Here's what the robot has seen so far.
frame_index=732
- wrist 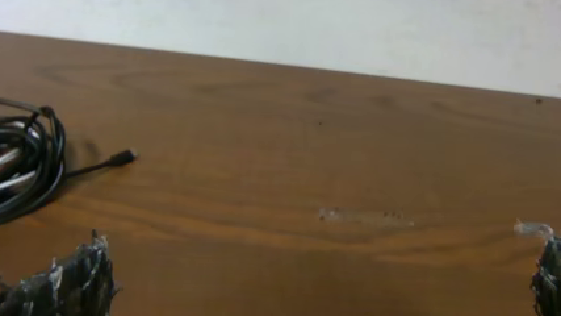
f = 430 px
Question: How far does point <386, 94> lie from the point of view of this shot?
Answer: 55 centimeters

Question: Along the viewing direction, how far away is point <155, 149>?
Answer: 41 centimeters

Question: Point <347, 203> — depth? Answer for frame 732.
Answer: 37 centimeters

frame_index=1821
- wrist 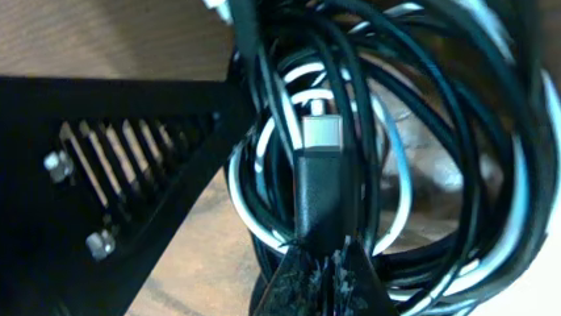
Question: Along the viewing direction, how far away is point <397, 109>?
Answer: 13 centimeters

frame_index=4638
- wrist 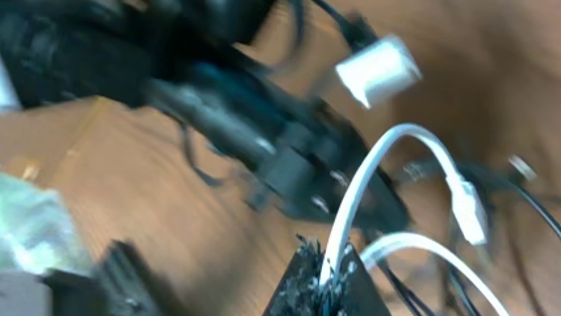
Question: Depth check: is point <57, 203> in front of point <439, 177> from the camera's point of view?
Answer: no

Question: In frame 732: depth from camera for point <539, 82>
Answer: 58 centimeters

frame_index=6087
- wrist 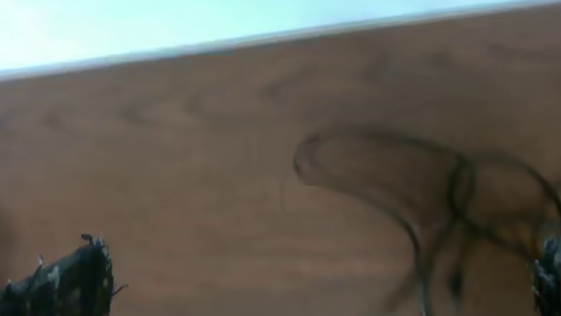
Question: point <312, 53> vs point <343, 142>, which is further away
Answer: point <312, 53>

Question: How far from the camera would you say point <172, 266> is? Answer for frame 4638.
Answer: 55 centimeters

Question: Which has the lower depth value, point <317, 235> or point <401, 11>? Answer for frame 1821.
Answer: point <317, 235>

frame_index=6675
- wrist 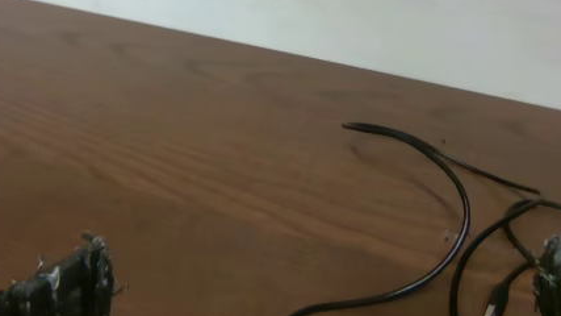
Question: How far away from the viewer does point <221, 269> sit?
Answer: 30 centimeters

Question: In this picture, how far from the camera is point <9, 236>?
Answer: 32 centimeters

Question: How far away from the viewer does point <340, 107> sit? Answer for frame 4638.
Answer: 48 centimeters

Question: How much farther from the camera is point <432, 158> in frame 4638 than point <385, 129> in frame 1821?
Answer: 25 centimeters

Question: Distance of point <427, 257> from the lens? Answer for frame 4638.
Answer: 35 centimeters

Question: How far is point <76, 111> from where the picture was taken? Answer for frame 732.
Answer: 46 centimeters

